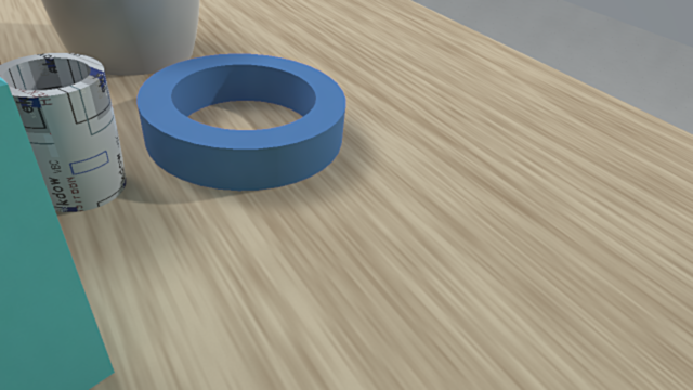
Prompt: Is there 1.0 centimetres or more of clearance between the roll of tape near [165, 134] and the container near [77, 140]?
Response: yep

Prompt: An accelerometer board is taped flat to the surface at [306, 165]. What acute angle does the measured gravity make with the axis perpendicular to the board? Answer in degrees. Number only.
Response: 90

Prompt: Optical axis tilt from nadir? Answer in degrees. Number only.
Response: 52

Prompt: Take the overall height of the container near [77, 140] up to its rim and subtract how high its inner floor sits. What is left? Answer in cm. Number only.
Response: 5.2

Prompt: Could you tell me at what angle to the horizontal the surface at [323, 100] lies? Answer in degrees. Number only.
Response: 0

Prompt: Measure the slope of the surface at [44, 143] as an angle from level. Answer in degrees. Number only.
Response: 89

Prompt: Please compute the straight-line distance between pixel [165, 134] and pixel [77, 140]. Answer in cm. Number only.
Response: 3.9

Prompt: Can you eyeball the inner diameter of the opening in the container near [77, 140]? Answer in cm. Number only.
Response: 3.0

